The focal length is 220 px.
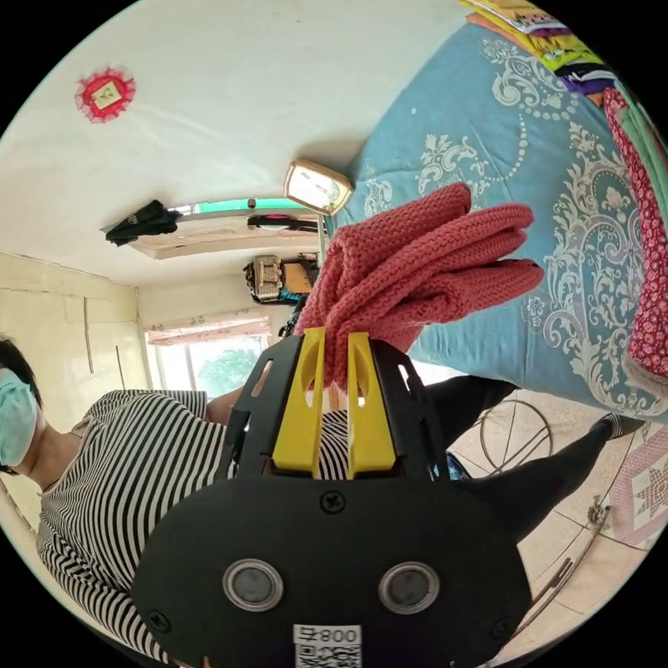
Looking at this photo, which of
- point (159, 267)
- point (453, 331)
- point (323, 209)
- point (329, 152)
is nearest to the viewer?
point (453, 331)

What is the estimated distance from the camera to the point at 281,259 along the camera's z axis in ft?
8.84

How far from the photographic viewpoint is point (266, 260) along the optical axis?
2476mm

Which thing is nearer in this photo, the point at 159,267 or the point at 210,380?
the point at 159,267

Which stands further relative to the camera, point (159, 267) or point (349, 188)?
point (159, 267)

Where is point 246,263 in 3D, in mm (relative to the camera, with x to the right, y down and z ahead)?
(-1207, -971, 2760)

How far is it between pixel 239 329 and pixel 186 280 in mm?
1274

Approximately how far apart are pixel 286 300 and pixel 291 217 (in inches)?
59.08

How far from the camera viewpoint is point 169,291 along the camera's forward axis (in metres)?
2.97

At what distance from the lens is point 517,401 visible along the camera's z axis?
717 mm

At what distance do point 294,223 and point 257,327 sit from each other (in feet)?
7.27

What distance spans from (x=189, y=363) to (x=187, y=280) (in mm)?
1438

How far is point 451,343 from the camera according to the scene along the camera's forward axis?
1.713 feet

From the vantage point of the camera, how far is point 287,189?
1075 millimetres

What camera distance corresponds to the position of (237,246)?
2.12m

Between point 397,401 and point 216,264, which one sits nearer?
point 397,401

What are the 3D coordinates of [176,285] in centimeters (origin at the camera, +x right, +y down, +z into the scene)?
(-262.1, -81.3, 298.9)

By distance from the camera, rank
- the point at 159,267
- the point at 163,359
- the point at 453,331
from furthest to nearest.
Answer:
1. the point at 163,359
2. the point at 159,267
3. the point at 453,331

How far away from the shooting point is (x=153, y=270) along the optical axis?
2456mm

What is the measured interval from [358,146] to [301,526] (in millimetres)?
1209

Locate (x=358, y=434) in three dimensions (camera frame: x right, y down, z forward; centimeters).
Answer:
(0.8, 3.4, 6.7)

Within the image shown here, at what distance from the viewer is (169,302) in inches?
117.13

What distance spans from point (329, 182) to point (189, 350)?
3603 mm
